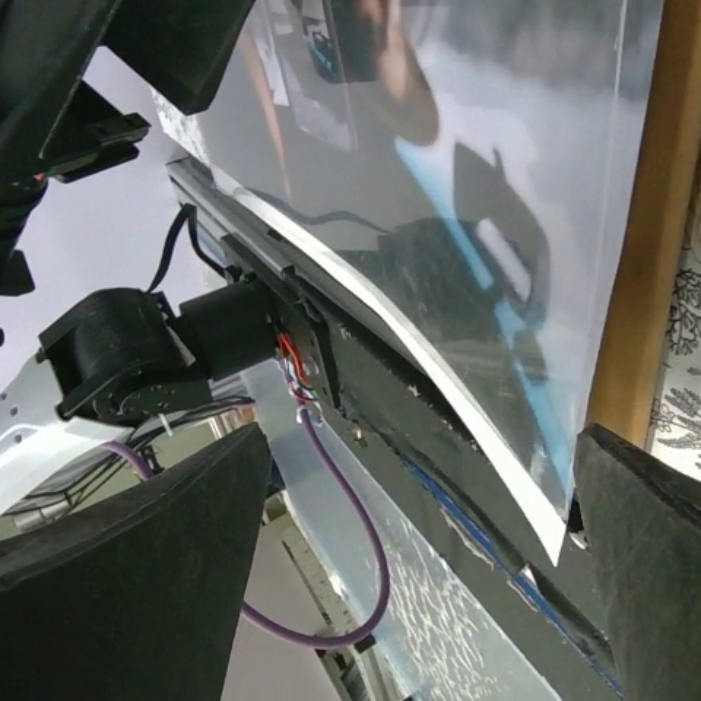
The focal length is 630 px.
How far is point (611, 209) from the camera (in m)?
0.148
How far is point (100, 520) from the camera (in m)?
0.087
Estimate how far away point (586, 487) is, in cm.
13.8
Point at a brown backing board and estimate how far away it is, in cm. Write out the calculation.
Location: (660, 219)
Edges: (630, 213), (685, 223)
Size in the image = √((685 - 630)² + (223 - 213)²) = 56 px
Actual size ≈ 1.3 cm
Distance from the camera = focal length · actual size / size in the image = 630 · 1.3 / 56 = 14.6 cm
